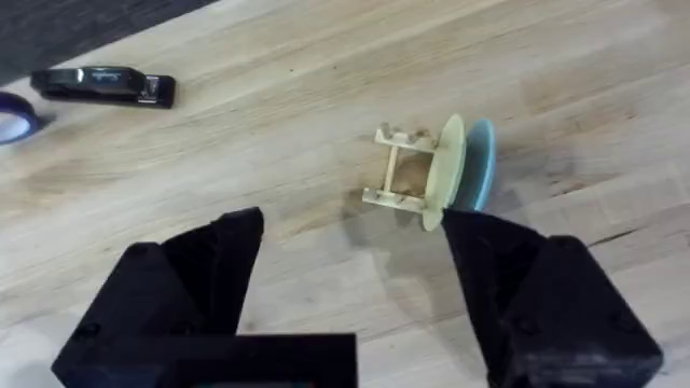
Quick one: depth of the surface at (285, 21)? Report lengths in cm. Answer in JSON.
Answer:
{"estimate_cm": 48.8}
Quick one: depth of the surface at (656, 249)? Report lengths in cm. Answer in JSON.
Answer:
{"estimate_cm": 40.4}
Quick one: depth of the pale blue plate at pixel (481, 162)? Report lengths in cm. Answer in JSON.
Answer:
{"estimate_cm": 33.3}
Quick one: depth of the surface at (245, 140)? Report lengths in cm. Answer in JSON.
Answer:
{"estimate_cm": 48.1}
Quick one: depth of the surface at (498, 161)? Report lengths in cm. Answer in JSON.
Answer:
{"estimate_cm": 43.5}
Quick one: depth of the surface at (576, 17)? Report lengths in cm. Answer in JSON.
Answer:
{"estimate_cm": 43.7}
